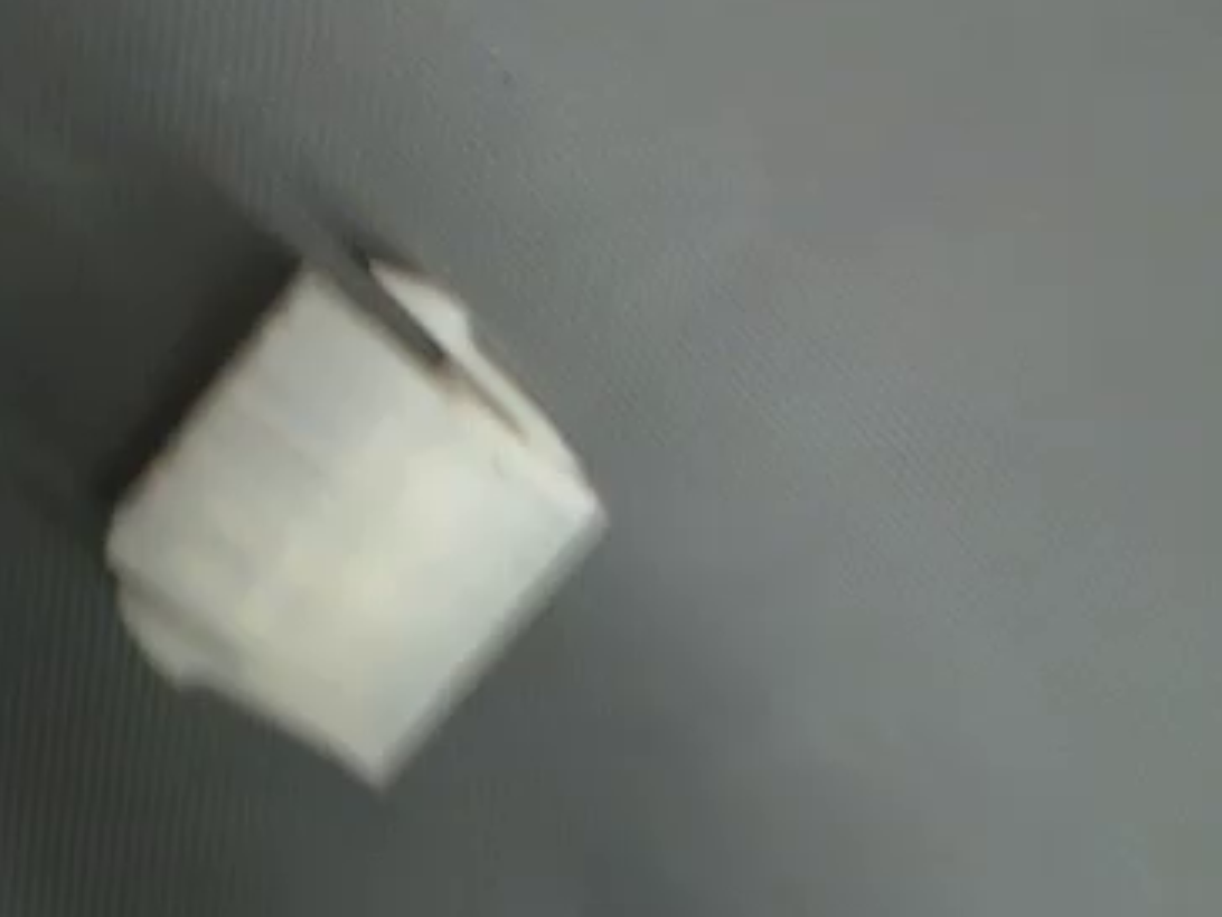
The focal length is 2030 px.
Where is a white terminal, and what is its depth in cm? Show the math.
Position in the image: (350, 522)
Edges: (182, 377), (500, 651)
Apparent size = √((500 - 182)² + (651 - 377)²) = 420 px
Actual size ≈ 2.9 cm
Depth = focal length × actual size / apparent size = 2030 × 2.9 / 420 = 14.0 cm
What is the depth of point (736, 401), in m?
0.144
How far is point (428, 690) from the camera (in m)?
0.139
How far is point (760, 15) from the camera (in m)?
0.136
